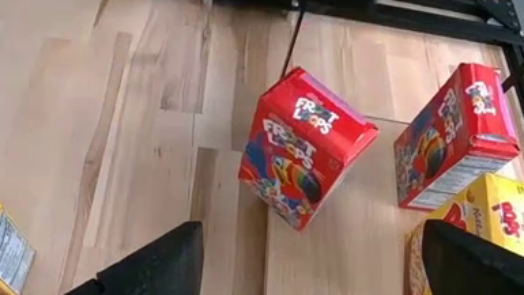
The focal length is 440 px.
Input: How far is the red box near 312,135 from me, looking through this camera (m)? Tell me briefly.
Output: The distance from the camera to the red box near 312,135 is 0.281 m.
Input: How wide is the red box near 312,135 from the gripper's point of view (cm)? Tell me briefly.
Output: The true width of the red box near 312,135 is 7.2 cm.
